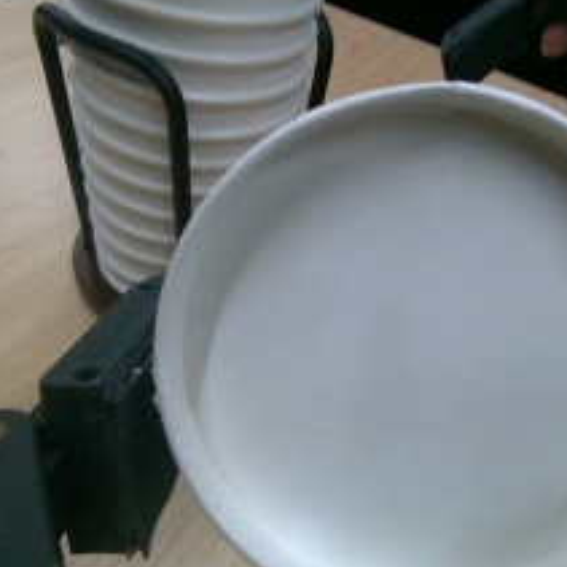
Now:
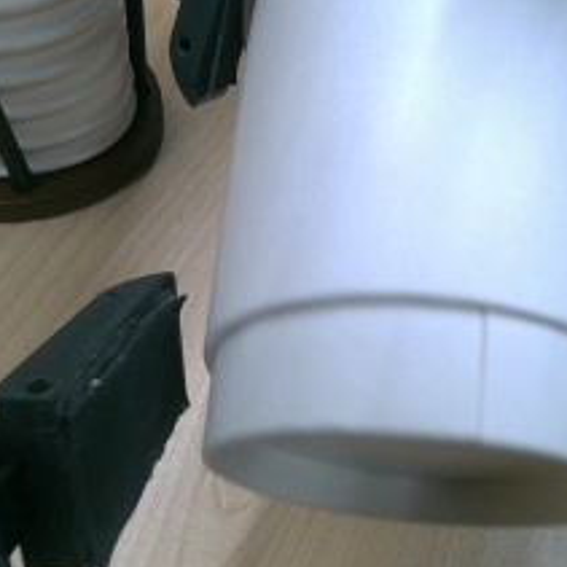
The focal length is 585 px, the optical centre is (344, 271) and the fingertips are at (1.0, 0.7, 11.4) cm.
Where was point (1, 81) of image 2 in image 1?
[199, 192]
